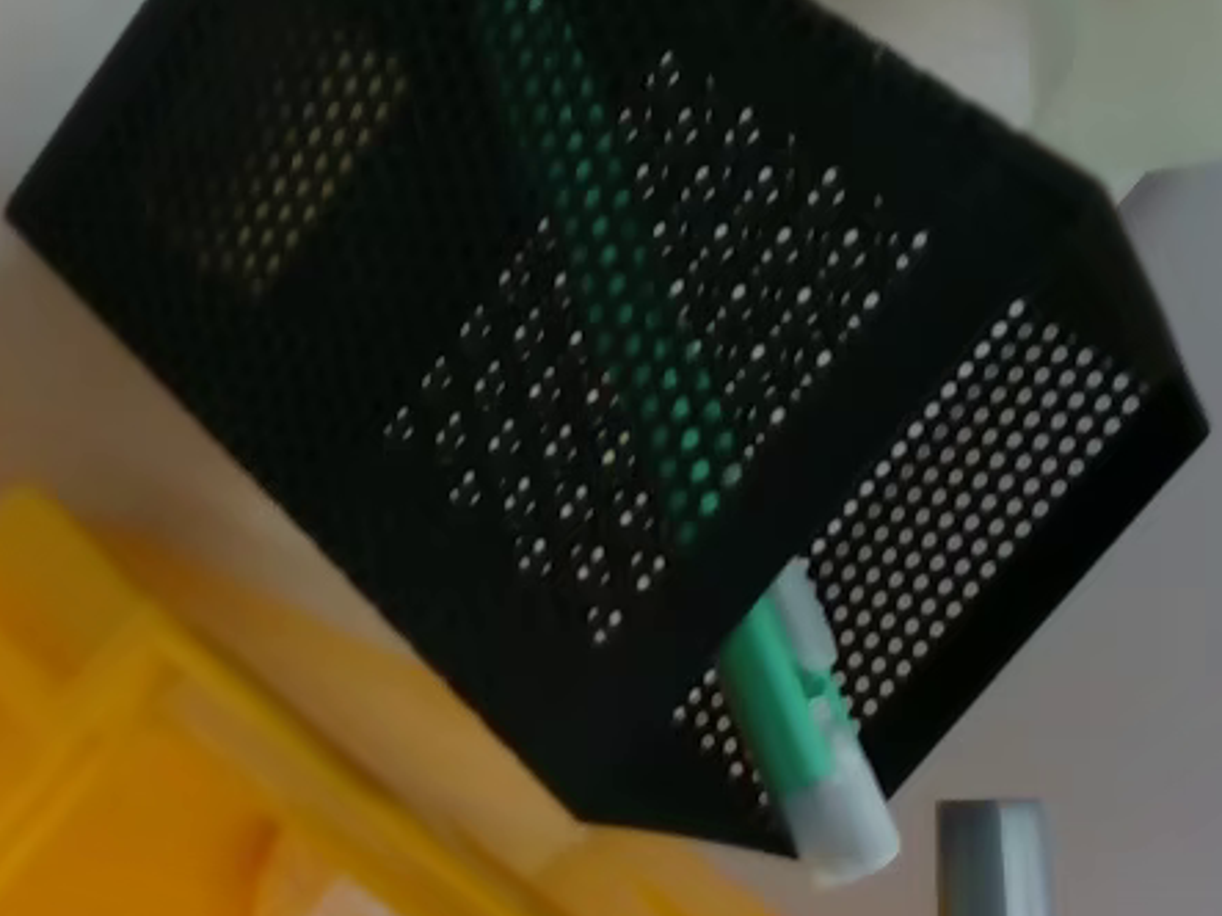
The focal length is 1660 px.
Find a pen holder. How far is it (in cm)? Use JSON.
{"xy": [922, 395], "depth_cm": 14.4}
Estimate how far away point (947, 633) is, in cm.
21.1
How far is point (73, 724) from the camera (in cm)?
17.5
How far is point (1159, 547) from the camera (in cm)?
39.3
